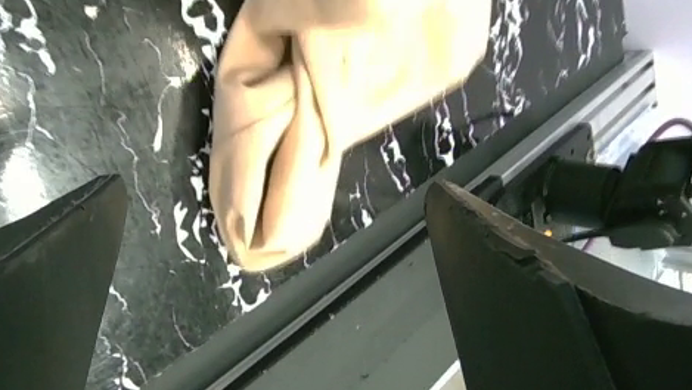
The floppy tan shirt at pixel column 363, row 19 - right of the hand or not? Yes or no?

Yes

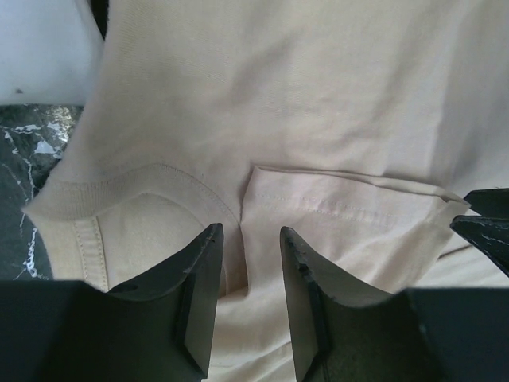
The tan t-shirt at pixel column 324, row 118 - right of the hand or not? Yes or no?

Yes

